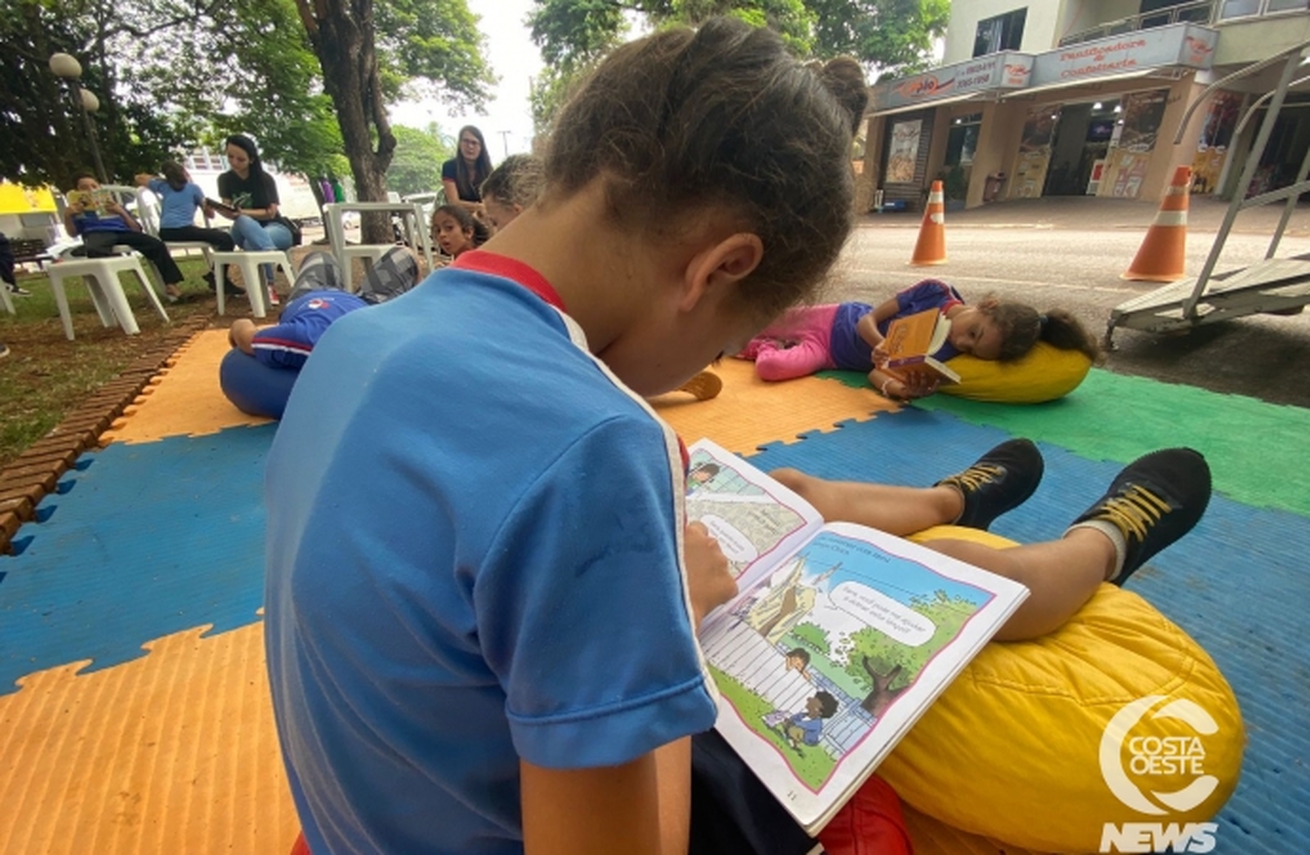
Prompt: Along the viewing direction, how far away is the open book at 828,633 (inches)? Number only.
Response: 25.2

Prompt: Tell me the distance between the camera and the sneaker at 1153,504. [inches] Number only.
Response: 32.3

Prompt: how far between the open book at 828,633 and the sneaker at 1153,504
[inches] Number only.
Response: 17.8

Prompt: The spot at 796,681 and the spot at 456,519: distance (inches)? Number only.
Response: 14.0

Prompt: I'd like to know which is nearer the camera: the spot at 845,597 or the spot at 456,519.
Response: spot at 456,519

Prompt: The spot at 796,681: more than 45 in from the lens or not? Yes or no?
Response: No.

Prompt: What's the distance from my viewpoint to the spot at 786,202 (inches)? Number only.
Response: 19.2

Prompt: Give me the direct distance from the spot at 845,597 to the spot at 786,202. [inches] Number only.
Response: 14.2

